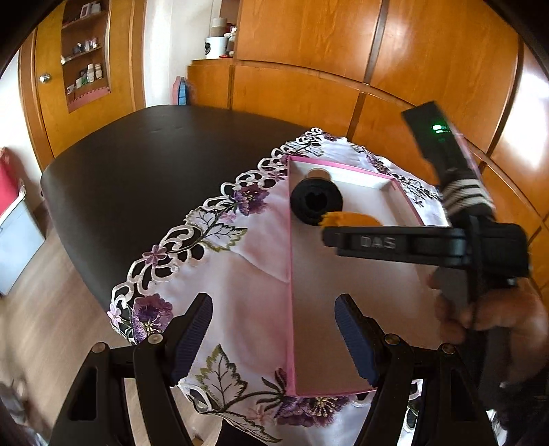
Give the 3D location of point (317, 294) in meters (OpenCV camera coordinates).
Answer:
(0.041, 0.050, 0.188)

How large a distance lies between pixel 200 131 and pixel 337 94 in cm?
35.4

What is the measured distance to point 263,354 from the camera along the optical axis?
0.15 metres

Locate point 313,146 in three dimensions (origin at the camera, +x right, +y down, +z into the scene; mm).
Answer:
(84, -196, 406)

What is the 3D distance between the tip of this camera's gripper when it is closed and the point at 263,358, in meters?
0.06

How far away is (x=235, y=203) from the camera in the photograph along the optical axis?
0.845 ft

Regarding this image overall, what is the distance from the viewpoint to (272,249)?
0.22 m

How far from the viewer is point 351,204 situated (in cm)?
28.5

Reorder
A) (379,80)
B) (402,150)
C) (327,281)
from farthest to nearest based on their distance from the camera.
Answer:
1. (402,150)
2. (379,80)
3. (327,281)

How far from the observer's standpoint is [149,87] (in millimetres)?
1161

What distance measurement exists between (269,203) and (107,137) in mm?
549

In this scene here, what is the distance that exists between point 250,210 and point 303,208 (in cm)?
6.5

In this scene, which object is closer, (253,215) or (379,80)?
(253,215)

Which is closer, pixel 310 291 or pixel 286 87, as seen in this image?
pixel 310 291

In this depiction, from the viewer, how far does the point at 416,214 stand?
25.1 centimetres

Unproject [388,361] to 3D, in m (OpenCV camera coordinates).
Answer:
(0.043, 0.045, 0.061)

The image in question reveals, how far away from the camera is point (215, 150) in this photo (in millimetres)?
360

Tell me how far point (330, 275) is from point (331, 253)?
2.9 cm

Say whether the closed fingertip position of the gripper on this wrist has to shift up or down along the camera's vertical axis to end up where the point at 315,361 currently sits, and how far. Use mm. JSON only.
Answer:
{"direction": "down", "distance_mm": 62}

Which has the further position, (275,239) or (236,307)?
(275,239)

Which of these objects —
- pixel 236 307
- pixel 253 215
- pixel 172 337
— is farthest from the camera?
pixel 253 215

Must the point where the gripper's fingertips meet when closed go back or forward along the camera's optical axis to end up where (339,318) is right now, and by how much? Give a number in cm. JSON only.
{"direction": "back", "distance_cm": 2.8}

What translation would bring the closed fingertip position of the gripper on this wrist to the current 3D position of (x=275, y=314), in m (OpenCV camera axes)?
(0.002, 0.028, 0.042)

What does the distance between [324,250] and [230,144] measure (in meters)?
0.29

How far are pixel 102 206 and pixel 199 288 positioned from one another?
21.9 centimetres

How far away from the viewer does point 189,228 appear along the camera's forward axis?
0.743ft

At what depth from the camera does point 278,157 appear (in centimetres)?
35.0
